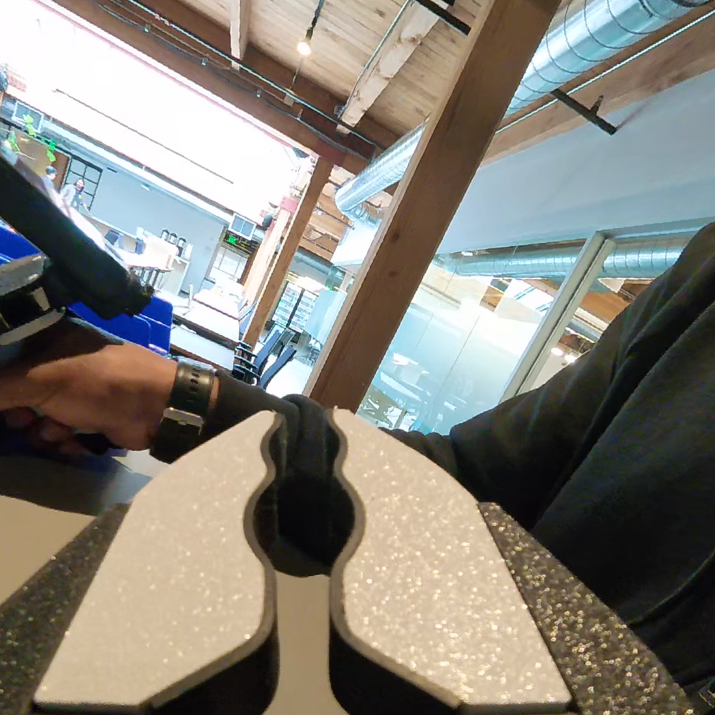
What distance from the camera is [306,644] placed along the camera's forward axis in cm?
26.1

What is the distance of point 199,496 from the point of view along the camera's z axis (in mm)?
92

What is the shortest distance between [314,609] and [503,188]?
4.64 metres

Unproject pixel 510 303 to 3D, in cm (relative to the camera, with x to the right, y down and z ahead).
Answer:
(101.5, -31.3, 383.1)

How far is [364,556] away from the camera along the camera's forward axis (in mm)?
81

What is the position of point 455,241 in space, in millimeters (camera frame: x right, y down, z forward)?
(819, -936, 4991)

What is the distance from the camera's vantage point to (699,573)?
0.26 metres

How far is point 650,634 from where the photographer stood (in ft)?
0.86

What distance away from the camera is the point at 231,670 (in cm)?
6.0

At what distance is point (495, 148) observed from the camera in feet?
16.50

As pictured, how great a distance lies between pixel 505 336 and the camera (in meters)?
3.67

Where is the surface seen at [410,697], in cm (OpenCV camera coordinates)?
(0.7, 4.3, 6.0)

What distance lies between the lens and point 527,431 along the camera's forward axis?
0.45 m
